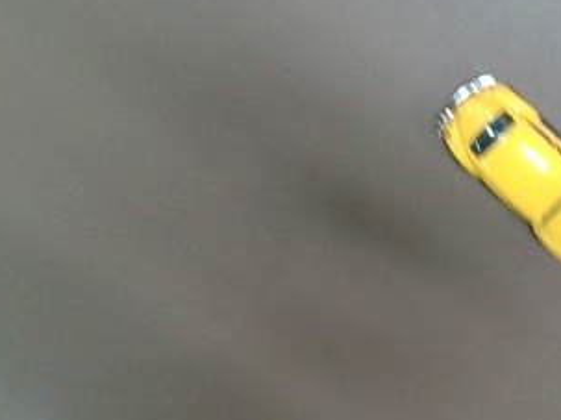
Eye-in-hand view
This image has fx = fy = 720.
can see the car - Yes.
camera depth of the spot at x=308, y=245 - 15.8in.
